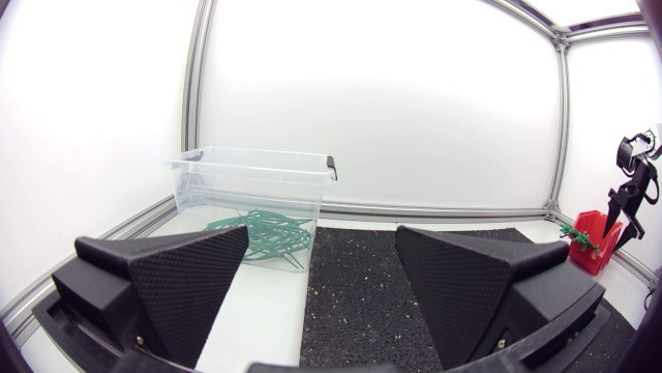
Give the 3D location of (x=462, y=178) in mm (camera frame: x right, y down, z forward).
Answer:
(432, 28, 623)

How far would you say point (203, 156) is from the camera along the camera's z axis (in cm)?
46.3

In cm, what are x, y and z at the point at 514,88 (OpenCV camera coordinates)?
(65.2, -27.2, 55.6)

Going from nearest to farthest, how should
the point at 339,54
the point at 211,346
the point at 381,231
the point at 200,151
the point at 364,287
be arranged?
the point at 211,346, the point at 364,287, the point at 200,151, the point at 381,231, the point at 339,54

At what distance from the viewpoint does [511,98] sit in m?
0.565

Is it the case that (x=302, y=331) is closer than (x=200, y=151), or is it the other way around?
(x=302, y=331)

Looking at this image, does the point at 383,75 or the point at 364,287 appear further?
the point at 383,75

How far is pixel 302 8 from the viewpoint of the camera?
20.92 inches

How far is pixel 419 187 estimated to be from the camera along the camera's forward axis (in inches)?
24.84

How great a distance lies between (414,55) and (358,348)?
655mm

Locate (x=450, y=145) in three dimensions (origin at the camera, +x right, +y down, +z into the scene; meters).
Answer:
(0.373, -0.069, 0.604)

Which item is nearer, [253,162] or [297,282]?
[297,282]

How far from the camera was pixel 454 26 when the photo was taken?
0.525 m

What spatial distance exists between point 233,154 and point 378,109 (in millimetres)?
378

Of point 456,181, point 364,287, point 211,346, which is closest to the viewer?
point 211,346

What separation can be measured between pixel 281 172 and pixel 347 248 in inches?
8.50

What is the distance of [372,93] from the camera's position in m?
0.581

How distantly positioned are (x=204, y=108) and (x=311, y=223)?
18.98 inches

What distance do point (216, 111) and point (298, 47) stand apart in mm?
285

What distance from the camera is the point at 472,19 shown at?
1.682 feet

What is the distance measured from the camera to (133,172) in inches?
15.06

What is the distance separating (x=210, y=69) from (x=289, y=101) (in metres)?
0.255

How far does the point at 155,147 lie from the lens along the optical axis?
45.6cm
